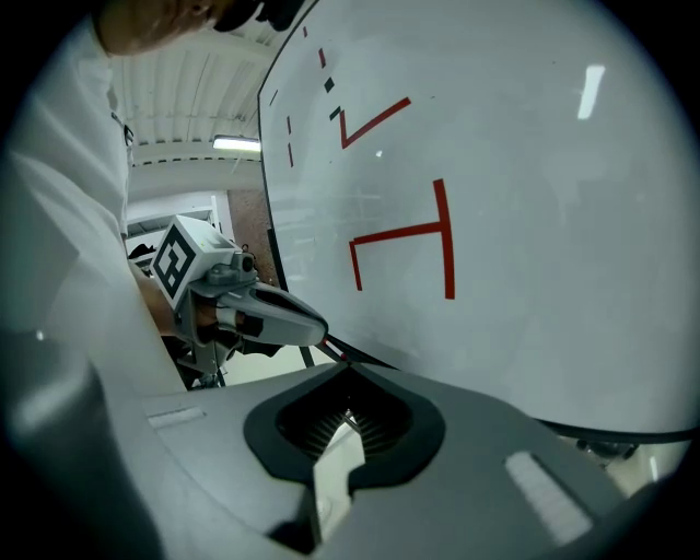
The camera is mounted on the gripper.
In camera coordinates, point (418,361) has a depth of 0.215 metres.
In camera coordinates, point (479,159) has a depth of 0.101 metres.
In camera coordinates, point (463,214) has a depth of 0.129 metres.
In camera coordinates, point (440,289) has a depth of 0.168 metres.
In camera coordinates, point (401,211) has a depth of 0.175 metres.
